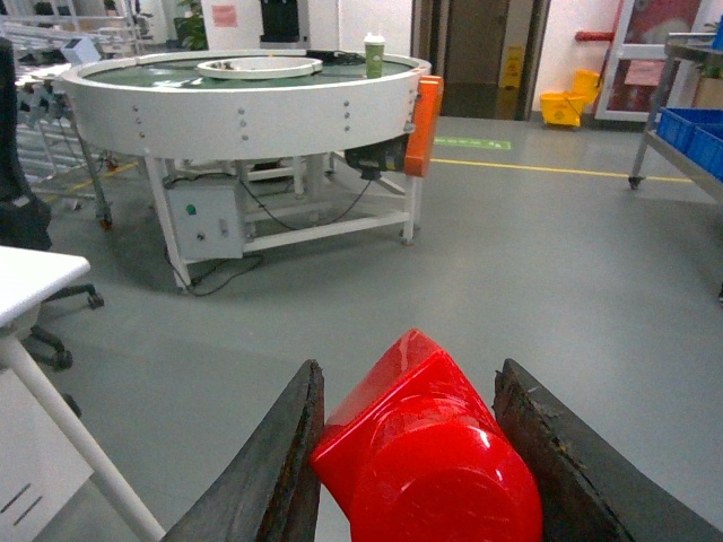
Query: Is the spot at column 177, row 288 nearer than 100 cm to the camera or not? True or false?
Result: False
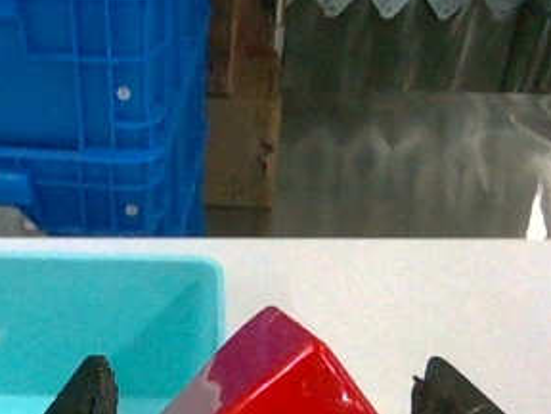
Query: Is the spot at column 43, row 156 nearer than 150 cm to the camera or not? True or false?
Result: True
